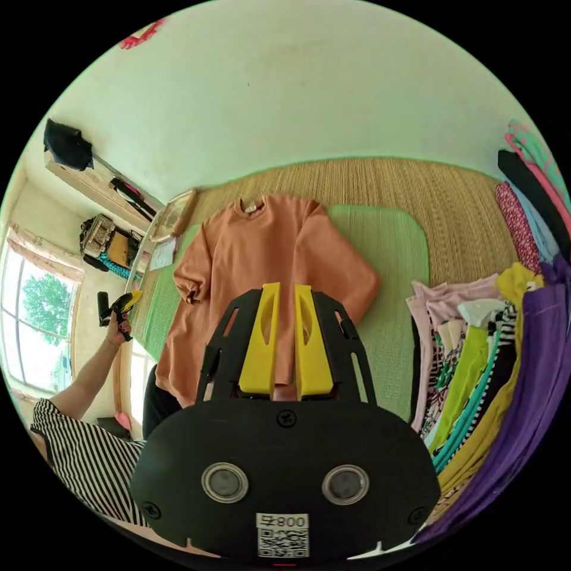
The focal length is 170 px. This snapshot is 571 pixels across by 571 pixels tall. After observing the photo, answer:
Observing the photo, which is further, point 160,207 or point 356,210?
point 160,207

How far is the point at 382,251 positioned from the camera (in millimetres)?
442

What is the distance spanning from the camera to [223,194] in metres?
0.855

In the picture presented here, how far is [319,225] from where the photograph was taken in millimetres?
516

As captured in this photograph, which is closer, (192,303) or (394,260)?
(394,260)

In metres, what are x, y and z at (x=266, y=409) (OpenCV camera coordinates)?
(-0.007, 0.040, 0.048)

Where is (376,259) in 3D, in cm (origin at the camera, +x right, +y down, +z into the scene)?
(25.9, -9.0, 44.3)

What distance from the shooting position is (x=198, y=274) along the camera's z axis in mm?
704

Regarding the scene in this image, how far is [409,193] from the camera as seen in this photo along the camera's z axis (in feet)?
1.471

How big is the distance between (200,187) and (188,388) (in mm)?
1213

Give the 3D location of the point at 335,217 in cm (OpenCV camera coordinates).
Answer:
(16.4, -24.8, 52.8)

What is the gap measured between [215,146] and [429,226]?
39.90 inches

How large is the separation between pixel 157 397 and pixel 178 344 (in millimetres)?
296

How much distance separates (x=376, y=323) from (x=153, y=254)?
1.442 metres

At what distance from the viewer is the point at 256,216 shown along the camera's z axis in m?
0.669

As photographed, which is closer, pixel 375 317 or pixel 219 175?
pixel 375 317

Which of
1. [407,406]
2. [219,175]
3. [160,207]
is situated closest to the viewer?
[407,406]

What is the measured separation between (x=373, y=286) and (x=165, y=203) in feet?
5.656

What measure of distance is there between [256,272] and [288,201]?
1.073 feet

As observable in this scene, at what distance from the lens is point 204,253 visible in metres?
0.726

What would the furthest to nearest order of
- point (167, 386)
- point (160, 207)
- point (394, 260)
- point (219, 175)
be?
point (160, 207), point (219, 175), point (167, 386), point (394, 260)

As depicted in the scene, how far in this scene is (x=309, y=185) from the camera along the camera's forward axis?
61.9 cm

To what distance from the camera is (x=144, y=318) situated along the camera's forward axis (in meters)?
0.882
